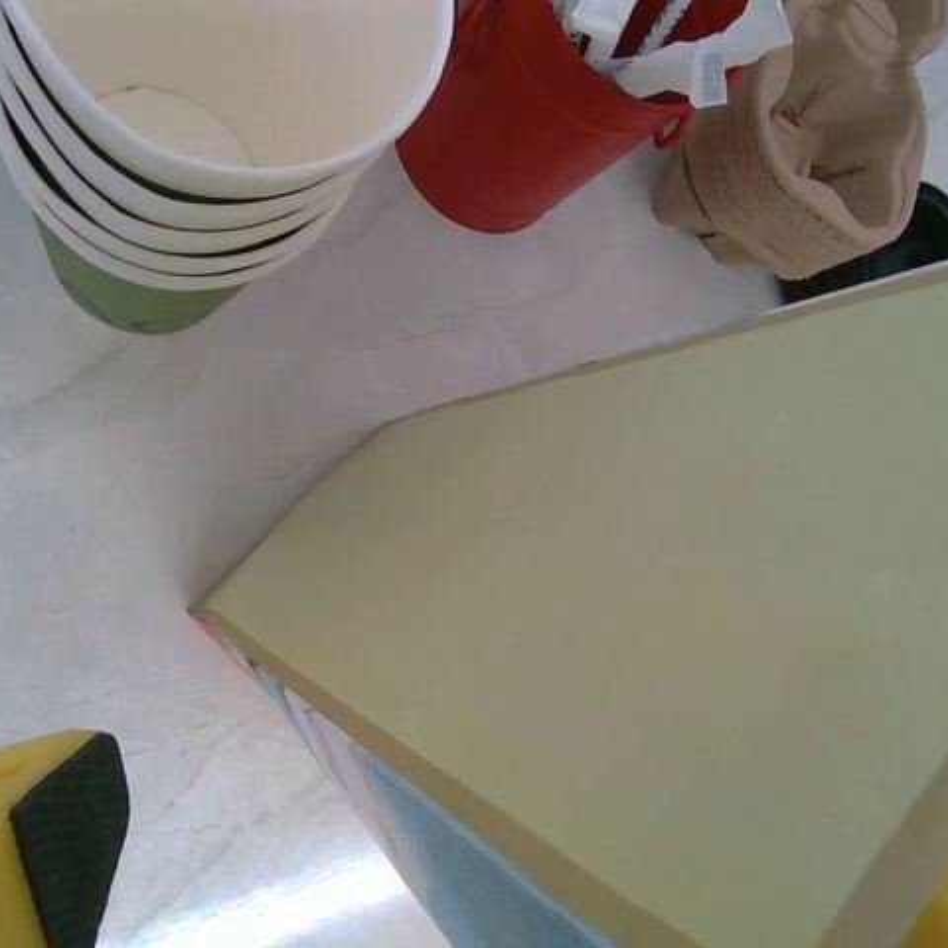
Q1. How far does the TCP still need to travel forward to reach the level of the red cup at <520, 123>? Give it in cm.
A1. 24.3

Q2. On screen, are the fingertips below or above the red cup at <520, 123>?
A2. below

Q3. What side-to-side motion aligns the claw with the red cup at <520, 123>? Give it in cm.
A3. 3.8 right

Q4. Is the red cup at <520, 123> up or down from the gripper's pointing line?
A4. up

